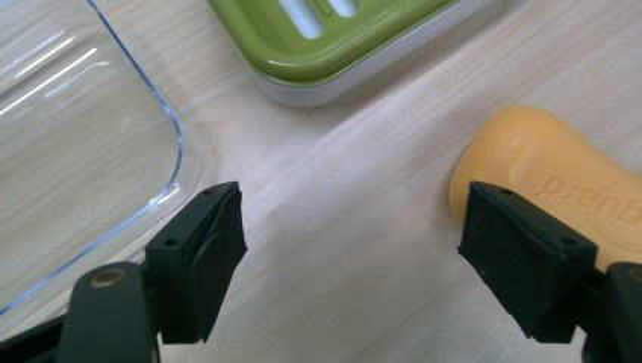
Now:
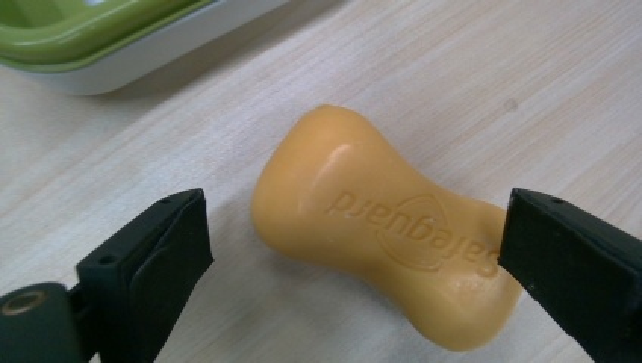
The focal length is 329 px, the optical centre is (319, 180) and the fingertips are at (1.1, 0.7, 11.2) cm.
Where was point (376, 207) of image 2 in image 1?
[584, 191]
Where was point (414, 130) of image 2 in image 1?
[583, 127]
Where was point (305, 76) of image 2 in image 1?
[474, 83]
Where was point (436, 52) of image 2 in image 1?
[600, 52]
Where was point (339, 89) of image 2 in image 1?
[507, 93]
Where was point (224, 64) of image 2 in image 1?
[404, 77]
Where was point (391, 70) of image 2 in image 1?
[555, 72]
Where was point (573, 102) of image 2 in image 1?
out of view
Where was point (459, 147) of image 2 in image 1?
[634, 140]
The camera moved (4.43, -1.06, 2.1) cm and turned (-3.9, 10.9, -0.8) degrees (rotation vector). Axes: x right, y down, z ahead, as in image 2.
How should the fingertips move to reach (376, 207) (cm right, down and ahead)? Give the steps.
Match in image 1: (584, 191)
Lens distortion: small
With the camera's turn undone = (584, 191) rotated by (3.9, -10.9, 0.8) degrees = (494, 171)
Parallax in x = 494 − 376 = 118 px
Pixels from centre = 494 − 319 = 175 px
Depth = (focal length × move right − pixels from centre × move ahead) / parallax = (329 × 4.43 − 175 × 2.1) / 118 = (1457.47 − 367.5) / 118 = 1089.97 / 118 = 9.2 cm
Right of the camera = (x − centre x) × depth / focal length = (376 − 319) × 9.2 / 329 = 1.6 cm
Down from the camera = (y − centre y) × depth / focal length = (207 − 180) × 9.2 / 329 = 0.8 cm
Offset = (right, down, depth) − fingertips = (1.6, 0.8, 9.2) − (1.1, 0.7, 11.2) = (0.5, 0.1, -2.0) cm
Between the fingers? yes
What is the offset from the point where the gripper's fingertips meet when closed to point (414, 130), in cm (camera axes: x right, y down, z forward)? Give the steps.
Match in image 1: (583, 127)
Lens distortion: small
With the camera's turn undone = (583, 127) rotated by (3.9, -10.9, 0.8) degrees = (496, 114)
Parallax in x = 496 − 414 = 82 px
Pixels from centre = 496 − 319 = 177 px
Depth = (focal length × move right − pixels from centre × move ahead) / parallax = (329 × 4.43 − 177 × 2.1) / 82 = (1457.47 − 371.7) / 82 = 1085.77 / 82 = 13.2 cm
Right of the camera = (x − centre x) × depth / focal length = (414 − 319) × 13.2 / 329 = 3.8 cm
Down from the camera = (y − centre y) × depth / focal length = (130 − 180) × 13.2 / 329 = -2.0 cm
Offset = (right, down, depth) − fingertips = (3.8, -2.0, 13.2) − (1.1, 0.7, 11.2) = (2.7, -2.7, 2.0) cm
Between the fingers? no
